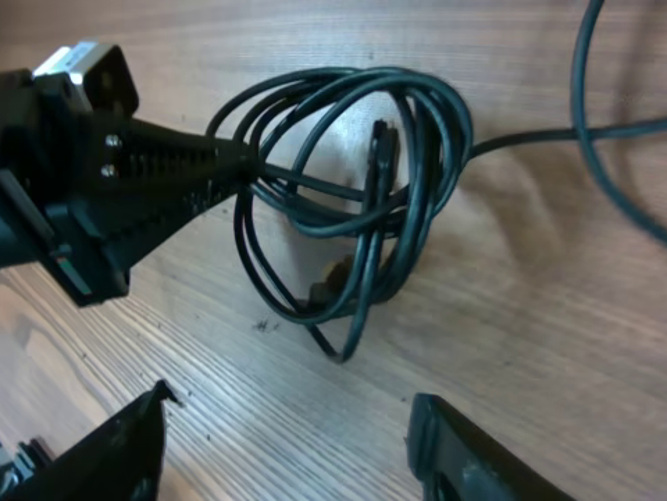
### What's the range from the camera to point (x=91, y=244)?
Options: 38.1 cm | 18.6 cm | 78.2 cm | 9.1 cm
18.6 cm

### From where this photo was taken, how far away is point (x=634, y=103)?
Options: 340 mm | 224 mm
224 mm

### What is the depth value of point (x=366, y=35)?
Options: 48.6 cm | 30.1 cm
30.1 cm

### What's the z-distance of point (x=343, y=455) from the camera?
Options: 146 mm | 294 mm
294 mm

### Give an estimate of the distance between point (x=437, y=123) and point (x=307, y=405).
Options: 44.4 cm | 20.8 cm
20.8 cm

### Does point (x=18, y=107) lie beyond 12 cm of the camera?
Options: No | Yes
Yes

